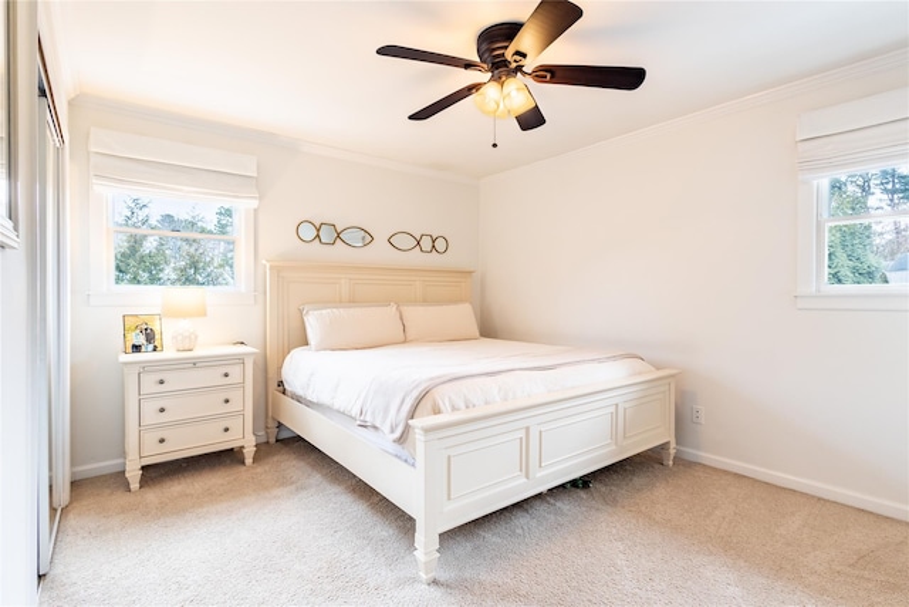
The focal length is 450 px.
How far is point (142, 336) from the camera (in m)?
2.936
